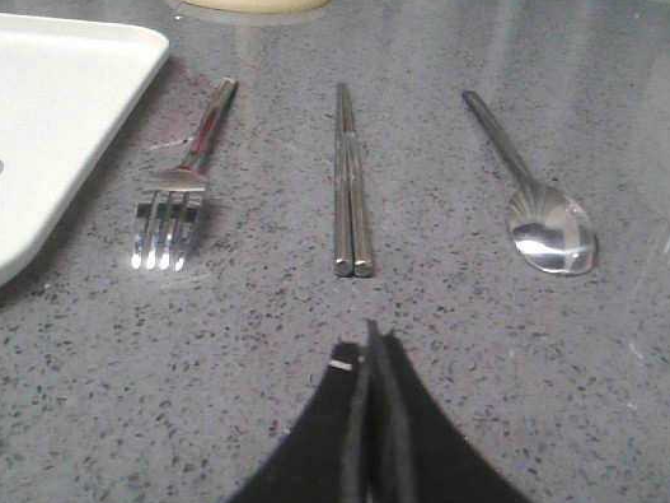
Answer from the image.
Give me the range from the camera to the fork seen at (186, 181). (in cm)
25.3cm.
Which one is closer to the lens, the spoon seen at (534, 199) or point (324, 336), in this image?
Point (324, 336).
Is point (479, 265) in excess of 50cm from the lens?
Nope.
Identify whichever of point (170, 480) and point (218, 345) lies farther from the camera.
Point (218, 345).
